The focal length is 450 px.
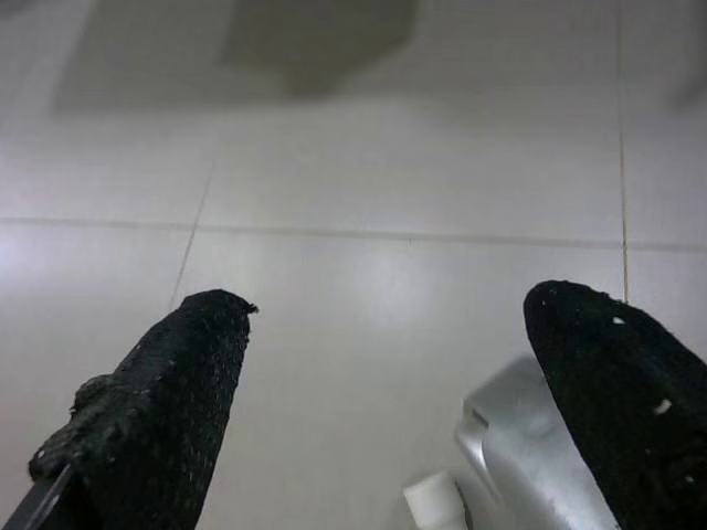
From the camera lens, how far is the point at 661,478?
0.198 feet

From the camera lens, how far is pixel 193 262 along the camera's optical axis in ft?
2.293

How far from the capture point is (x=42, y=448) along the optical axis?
0.185 ft

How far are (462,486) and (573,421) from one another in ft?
1.511

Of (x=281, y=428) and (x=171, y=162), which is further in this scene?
(x=171, y=162)

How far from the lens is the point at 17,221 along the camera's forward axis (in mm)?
841

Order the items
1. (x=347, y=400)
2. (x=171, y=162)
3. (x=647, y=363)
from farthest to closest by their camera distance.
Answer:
(x=171, y=162) → (x=347, y=400) → (x=647, y=363)

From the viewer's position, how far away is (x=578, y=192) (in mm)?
564

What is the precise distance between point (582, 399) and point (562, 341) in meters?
0.011

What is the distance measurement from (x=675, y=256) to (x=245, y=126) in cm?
65.7

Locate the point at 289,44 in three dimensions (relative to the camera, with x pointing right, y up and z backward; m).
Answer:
(-0.125, 0.400, -0.816)

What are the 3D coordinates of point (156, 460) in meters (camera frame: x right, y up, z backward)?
(-0.027, -0.026, -0.060)

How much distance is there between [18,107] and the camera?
3.102 ft

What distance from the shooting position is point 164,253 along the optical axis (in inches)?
28.51

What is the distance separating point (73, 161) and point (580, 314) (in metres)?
0.983

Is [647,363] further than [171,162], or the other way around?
[171,162]

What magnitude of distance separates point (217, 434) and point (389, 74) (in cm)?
76.8

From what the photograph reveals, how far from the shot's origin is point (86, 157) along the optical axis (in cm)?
84.3

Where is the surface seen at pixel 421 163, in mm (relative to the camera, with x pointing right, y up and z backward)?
(89, 145, -645)

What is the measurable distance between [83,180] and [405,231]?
621 mm

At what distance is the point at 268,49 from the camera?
2.696 ft

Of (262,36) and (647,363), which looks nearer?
(647,363)

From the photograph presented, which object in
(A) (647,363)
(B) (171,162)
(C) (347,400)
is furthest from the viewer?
(B) (171,162)
